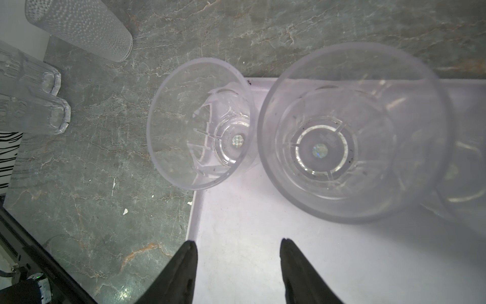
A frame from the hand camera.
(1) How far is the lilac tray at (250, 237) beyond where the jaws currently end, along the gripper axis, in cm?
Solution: 6.3 cm
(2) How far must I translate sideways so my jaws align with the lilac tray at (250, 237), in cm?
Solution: 1.5 cm right
